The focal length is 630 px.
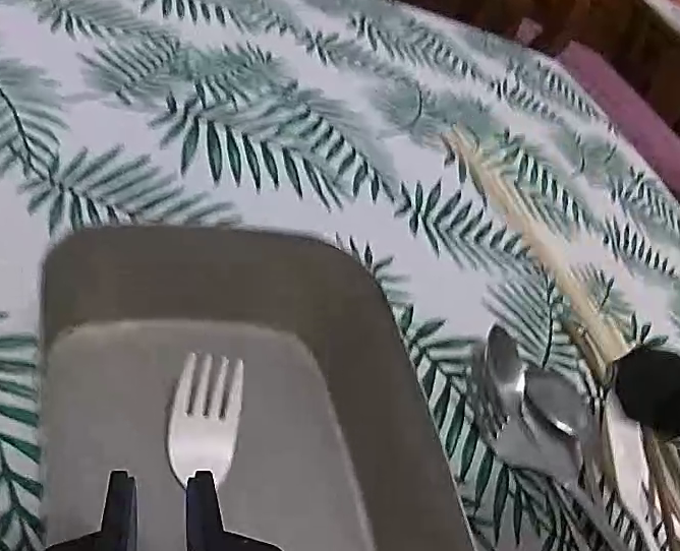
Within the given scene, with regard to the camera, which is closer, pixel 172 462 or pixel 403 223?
pixel 172 462

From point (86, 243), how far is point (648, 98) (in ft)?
5.265

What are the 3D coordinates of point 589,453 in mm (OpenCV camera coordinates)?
(138, 88, 307)

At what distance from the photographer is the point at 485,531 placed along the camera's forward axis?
24.6 cm

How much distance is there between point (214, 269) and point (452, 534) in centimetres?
12.6

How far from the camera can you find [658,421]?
138 mm

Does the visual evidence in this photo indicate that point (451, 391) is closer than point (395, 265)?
Yes

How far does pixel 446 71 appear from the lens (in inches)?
22.94

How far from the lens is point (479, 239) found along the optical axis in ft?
1.292

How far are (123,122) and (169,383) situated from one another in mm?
175

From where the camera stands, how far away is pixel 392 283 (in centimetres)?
32.6

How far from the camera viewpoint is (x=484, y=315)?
342 mm

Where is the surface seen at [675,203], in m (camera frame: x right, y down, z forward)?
(0.393, -0.088, 0.646)

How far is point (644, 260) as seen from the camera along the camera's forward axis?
49.8cm

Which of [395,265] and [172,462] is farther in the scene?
[395,265]

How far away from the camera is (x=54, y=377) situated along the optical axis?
20.6 cm

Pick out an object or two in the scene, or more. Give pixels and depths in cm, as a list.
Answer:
- tray (378, 356): 22.9 cm

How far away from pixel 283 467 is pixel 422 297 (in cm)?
13.6
